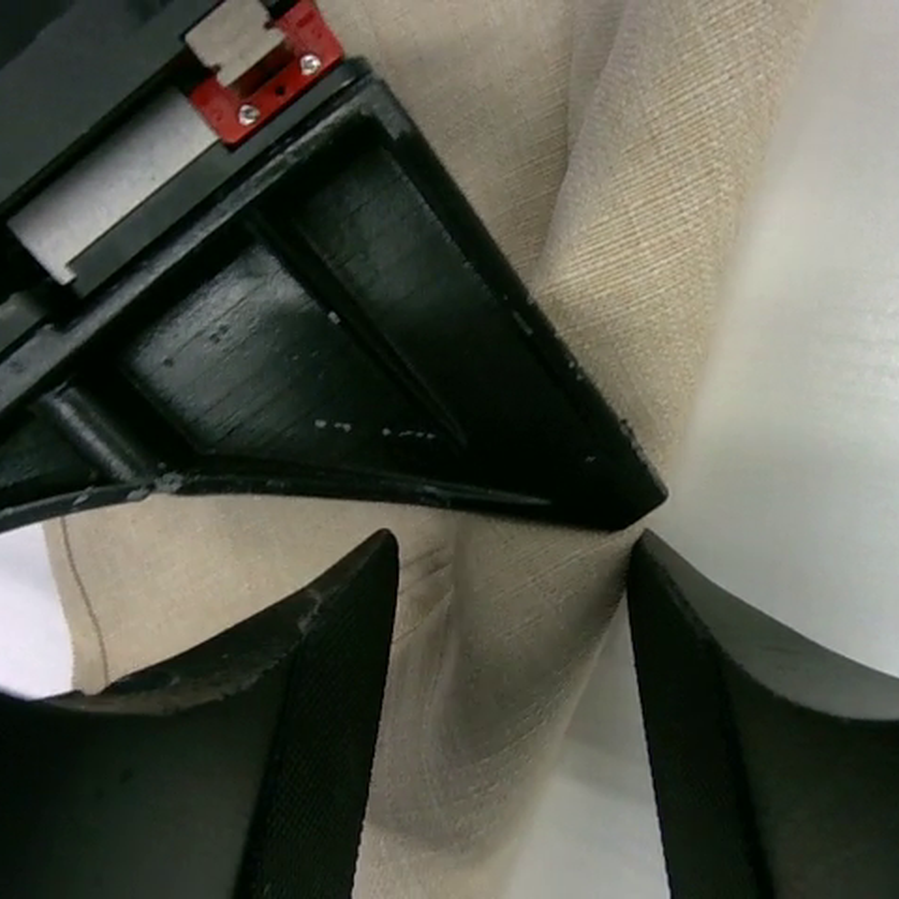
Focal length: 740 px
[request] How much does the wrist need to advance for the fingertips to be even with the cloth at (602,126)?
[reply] Approx. 5.8 cm.
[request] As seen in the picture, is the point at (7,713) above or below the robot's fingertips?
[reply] Below.
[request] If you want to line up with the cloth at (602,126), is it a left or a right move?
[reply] Right.
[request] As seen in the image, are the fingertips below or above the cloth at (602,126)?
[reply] Below.
